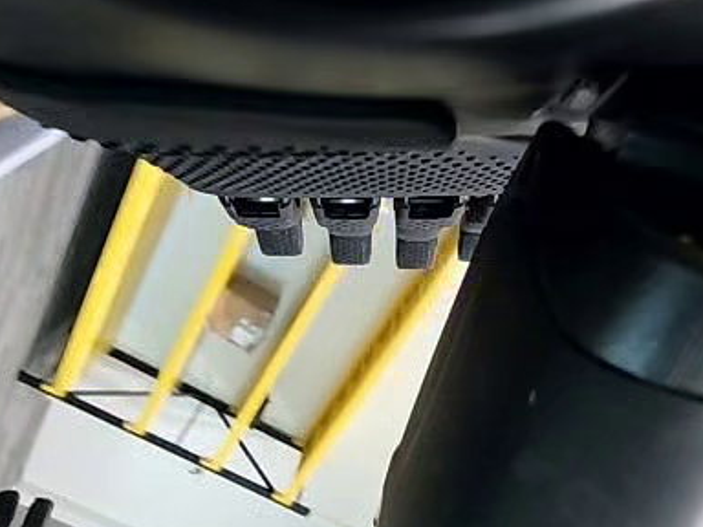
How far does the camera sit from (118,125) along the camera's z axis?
72 millimetres

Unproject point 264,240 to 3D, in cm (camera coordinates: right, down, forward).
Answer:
(-2.2, -0.6, 14.7)

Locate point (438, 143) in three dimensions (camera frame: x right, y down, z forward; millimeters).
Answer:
(11, -14, 67)

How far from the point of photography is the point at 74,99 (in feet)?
0.215

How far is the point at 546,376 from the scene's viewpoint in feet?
0.203

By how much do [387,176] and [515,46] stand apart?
1.61 inches

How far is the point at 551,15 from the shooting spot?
0.050 metres

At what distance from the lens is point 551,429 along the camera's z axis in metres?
0.064

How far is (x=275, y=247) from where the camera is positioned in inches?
5.99

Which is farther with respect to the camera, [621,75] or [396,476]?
[396,476]

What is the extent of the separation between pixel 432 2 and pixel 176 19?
0.024m

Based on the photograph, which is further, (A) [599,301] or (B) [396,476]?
(B) [396,476]

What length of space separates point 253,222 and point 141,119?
0.218 ft

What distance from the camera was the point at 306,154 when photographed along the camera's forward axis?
0.262 ft

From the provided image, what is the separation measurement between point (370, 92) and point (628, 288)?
34 mm

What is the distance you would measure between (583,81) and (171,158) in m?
0.057

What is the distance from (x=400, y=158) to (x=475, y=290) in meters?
0.025

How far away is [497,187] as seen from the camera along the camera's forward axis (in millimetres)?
89

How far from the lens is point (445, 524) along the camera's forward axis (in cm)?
7.2

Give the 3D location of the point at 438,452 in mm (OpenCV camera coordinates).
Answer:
(12, 27, 75)
